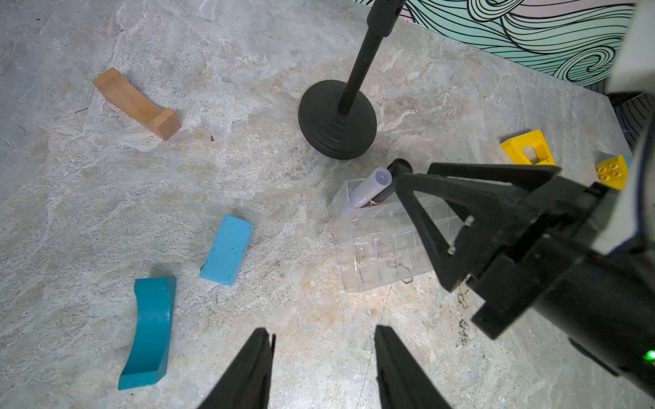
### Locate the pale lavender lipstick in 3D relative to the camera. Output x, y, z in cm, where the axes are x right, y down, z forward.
4.3, -1.7, 21.1

